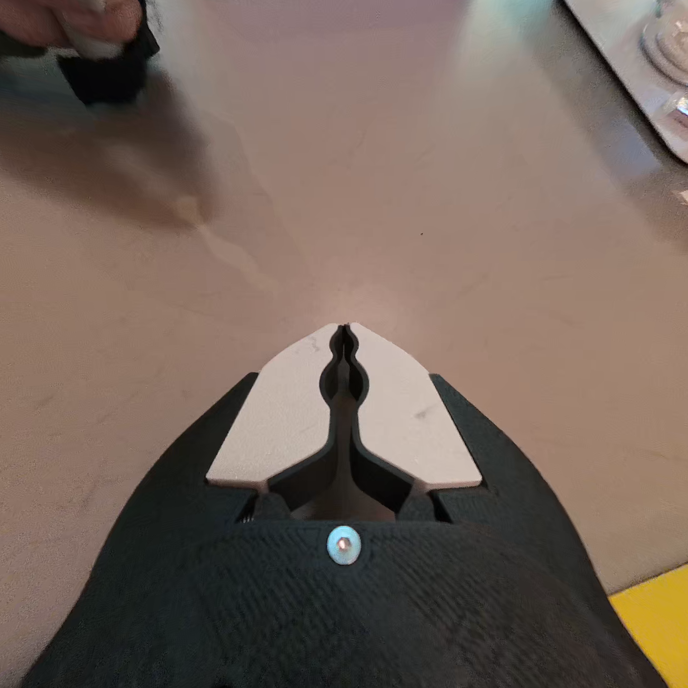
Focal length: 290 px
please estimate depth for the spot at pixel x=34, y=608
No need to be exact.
approx. 11 cm
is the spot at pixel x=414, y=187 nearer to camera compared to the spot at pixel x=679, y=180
yes
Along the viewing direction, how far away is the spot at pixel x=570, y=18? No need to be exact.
approx. 26 cm
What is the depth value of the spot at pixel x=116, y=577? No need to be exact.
approx. 5 cm
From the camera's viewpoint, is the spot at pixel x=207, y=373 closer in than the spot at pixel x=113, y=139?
yes
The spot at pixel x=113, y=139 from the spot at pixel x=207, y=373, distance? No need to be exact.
approx. 15 cm
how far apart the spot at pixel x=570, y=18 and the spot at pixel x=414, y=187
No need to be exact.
approx. 26 cm
